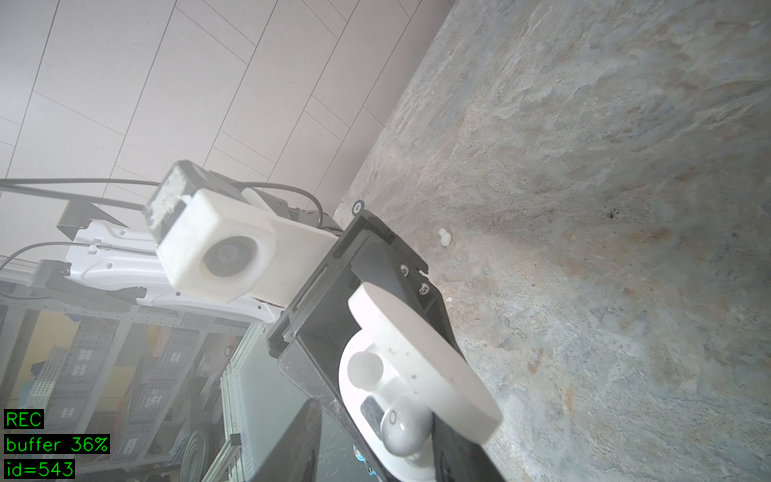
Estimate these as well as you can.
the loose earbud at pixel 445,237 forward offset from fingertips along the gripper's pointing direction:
0.35 m
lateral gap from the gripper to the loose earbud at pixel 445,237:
right 0.13 m
